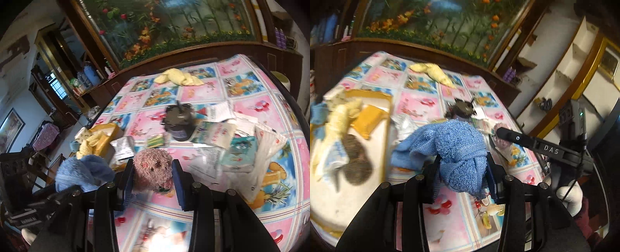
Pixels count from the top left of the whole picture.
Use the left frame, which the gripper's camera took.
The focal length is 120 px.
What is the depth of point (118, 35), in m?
1.042
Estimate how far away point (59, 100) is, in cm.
273.4
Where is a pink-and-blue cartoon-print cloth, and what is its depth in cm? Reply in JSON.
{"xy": [252, 93], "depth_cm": 23.4}
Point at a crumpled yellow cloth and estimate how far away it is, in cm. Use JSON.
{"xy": [180, 77], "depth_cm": 39.9}
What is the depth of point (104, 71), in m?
1.450
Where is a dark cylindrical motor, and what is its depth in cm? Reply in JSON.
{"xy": [179, 124], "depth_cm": 22.0}
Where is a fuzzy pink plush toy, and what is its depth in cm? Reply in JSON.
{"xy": [153, 170], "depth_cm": 10.9}
